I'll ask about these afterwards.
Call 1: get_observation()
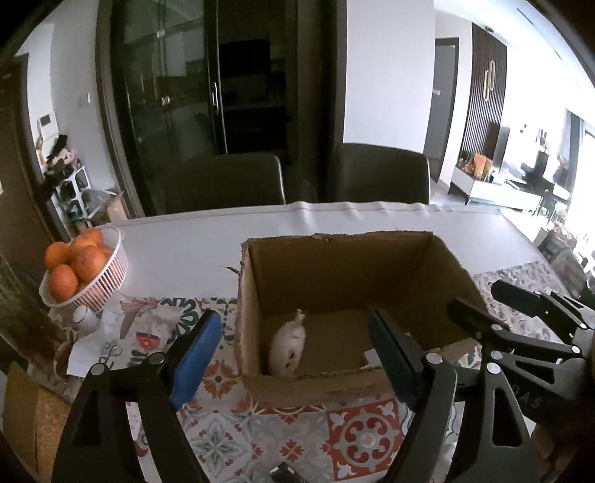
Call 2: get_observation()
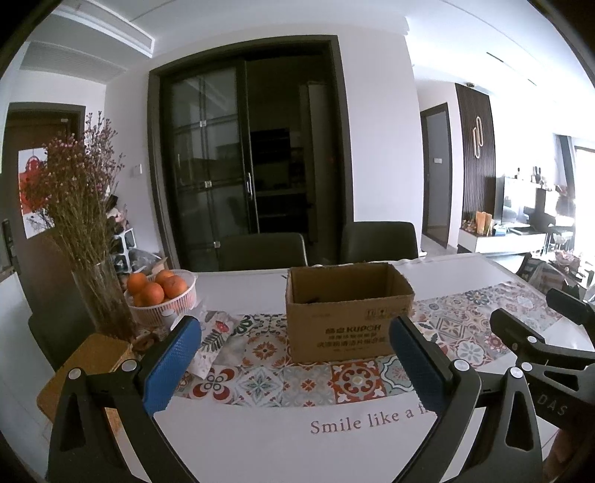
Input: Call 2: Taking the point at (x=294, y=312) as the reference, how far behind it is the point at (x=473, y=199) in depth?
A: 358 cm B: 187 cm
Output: B
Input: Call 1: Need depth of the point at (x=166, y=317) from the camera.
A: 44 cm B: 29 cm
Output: B
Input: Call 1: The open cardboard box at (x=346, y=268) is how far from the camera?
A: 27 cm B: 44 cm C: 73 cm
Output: A
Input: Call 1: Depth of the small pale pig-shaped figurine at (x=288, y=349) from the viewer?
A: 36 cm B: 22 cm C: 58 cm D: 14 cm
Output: B
